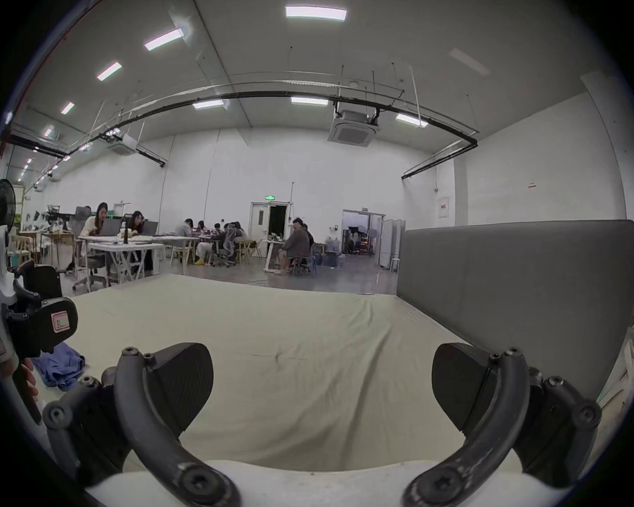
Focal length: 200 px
- lens-to-surface at (355,202) distance (m): 7.33
- estimated depth of the surface at (392,254) (m): 6.56
- distance from camera to the surface at (320,168) (m): 7.13
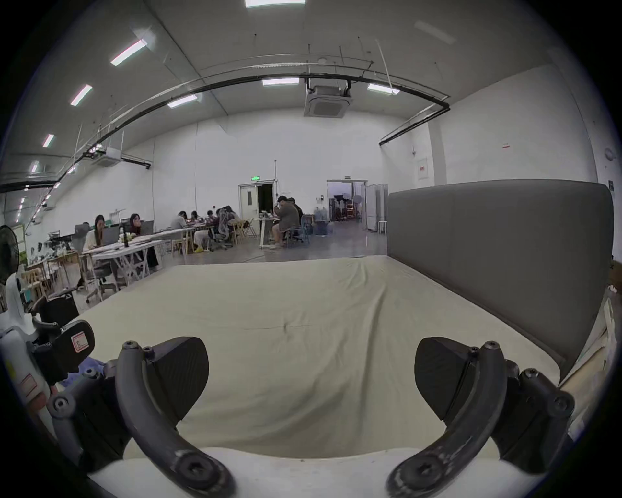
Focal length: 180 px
- lens-to-surface at (290,400) distance (m): 0.31
- estimated depth of the surface at (248,336) (m): 0.54
- distance from camera to the surface at (302,193) (m): 7.04
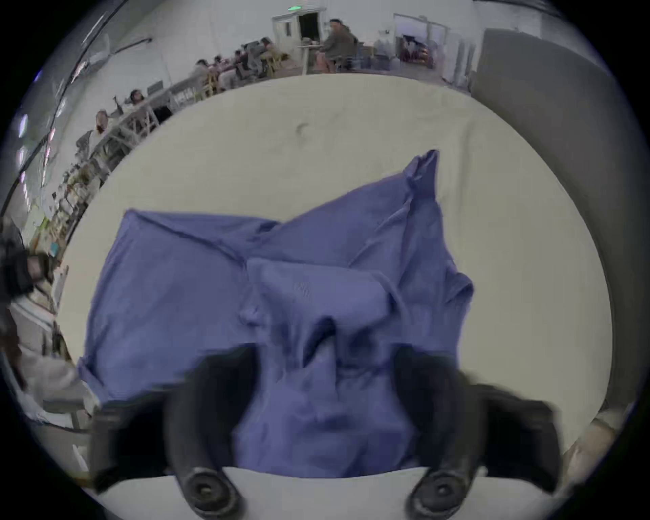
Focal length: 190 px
- lens-to-surface at (254,114) distance (m): 0.36
- estimated depth of the surface at (180,172) (m): 0.29
- distance from camera to the surface at (432,128) (m): 0.27
